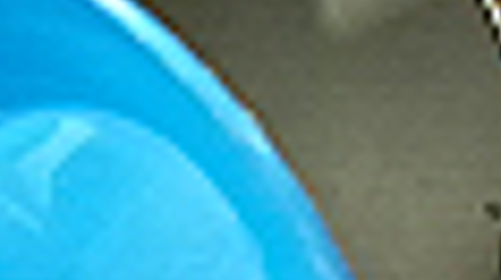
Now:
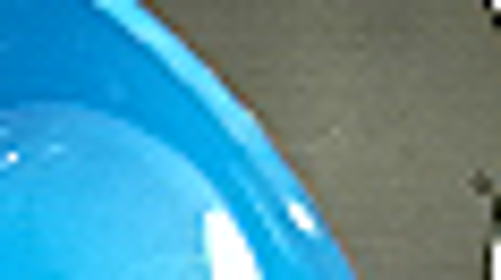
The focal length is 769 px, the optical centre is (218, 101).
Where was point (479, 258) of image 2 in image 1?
[494, 279]
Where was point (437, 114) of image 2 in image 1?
[450, 146]
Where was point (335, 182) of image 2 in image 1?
[355, 210]
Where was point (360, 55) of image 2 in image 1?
[378, 90]
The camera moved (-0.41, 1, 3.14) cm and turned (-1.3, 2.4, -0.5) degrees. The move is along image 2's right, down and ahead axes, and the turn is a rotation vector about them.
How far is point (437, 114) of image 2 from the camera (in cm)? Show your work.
In image 1: (450, 146)
Lens distortion: small
Corrected for the turn = (450, 146) rotated by (1.3, -2.4, 0.5) degrees = (415, 130)
Shift in x = 415 − 437 = -22 px
Pixels from centre = 415 − 218 = 197 px
Depth = (focal length × move right − pixels from centre × move ahead) / shift = (769 × (-0.41) − 197 × 3.14) / (-22) = (-315.29 − 618.58) / (-22) = -933.87 / (-22) = 42.4 cm
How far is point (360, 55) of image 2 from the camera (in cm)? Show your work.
In image 1: (378, 90)
Lens distortion: small
Corrected for the turn = (378, 90) rotated by (1.3, -2.4, 0.5) degrees = (345, 74)
Shift in y = 74 − 55 = 19 px
Pixels from centre = 74 − 101 = -27 px
Depth = (focal length × move down − pixels from centre × move ahead) / shift = (769 × 1 − (-27) × 3.14) / 19 = (769 − (-84.78)) / 19 = 853.78 / 19 = 44.9 cm
